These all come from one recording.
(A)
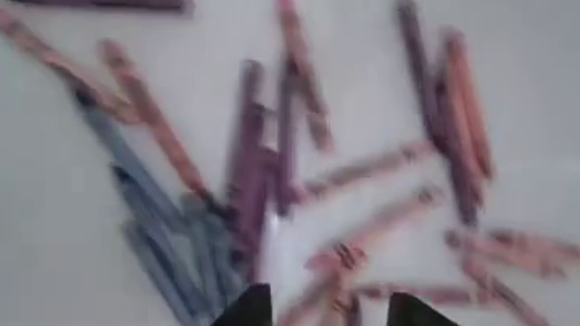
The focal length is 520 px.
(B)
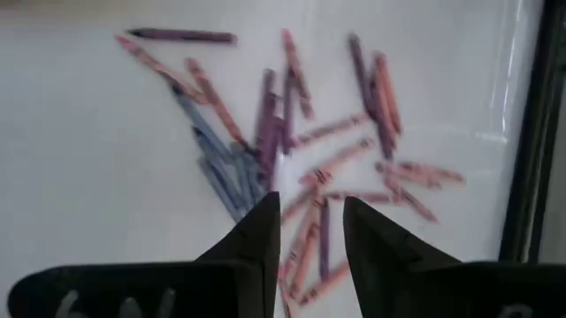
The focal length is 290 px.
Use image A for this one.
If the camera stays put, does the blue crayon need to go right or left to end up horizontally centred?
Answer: Right
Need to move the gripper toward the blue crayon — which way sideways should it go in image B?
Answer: Left
